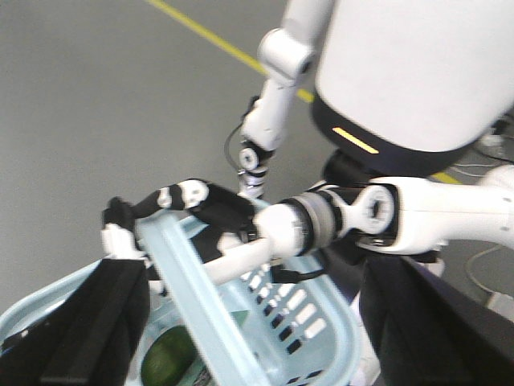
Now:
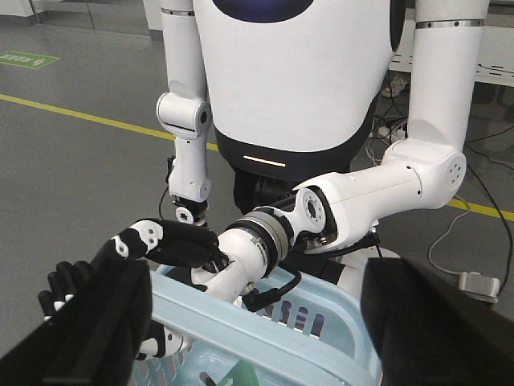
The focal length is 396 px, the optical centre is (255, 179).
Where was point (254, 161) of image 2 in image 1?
[343, 137]
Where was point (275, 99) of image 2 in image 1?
[397, 83]
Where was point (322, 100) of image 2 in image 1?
[448, 102]
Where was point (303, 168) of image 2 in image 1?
[392, 162]
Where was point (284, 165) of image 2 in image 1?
[373, 152]
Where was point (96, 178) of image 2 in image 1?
[169, 78]
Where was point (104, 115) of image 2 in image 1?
[193, 16]
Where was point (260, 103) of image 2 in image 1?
[378, 81]
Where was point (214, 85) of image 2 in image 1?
[334, 43]
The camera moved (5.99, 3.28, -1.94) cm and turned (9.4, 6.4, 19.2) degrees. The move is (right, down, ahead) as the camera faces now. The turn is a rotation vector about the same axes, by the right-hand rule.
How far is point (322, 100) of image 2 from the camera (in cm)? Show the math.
Same point in image 1: (448, 102)
Lens distortion: small
Corrected for the turn = (448, 102) rotated by (-9.4, -6.4, -19.2) degrees = (369, 121)
Parallax in x = 369 - 322 = 47 px
Pixels from centre = 369 - 255 = 114 px
Depth = (focal length · move right - pixels from centre · move ahead) / parallax = (396 · 5.99 - 114 · (-1.94)) / 47 = (2372.04 - (-221.16)) / 47 = 2593.2 / 47 = 55.2 cm
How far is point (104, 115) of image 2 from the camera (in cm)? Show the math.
Same point in image 1: (193, 16)
Lens distortion: small
Corrected for the turn = (193, 16) rotated by (-9.4, -6.4, -19.2) degrees = (112, 119)
Parallax in x = 112 - 104 = 8 px, too small to triangulate
Depth ≈ 292.6 cm
